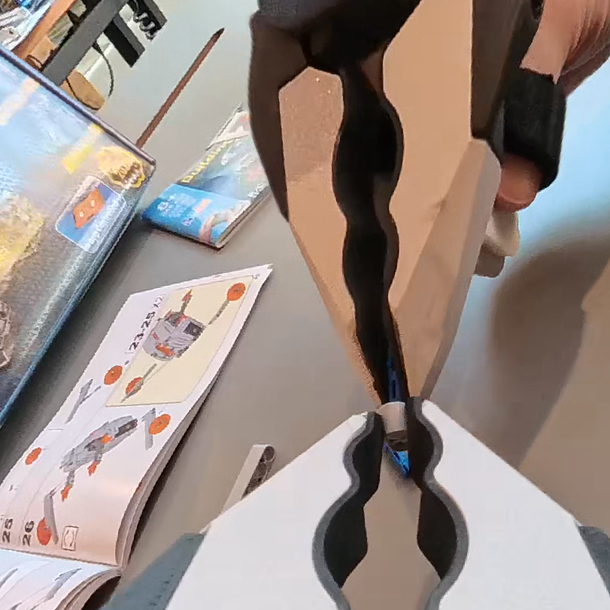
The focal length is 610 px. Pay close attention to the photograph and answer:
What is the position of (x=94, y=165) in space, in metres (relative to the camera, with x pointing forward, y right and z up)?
(0.483, -0.138, 0.084)

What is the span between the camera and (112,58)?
11.466 ft

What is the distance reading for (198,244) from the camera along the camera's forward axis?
1.449ft

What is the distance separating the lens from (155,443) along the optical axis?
297 mm

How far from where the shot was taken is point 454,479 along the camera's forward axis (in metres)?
0.10

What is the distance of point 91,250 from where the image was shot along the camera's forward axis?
45.5 cm

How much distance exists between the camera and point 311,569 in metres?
0.08

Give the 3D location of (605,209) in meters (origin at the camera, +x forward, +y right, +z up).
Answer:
(0.250, 0.123, 0.037)

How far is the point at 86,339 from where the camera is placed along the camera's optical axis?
1.451 ft

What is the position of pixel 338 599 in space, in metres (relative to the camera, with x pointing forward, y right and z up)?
(0.076, 0.004, -0.040)

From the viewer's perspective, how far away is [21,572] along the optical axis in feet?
0.91

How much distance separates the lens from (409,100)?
0.17m
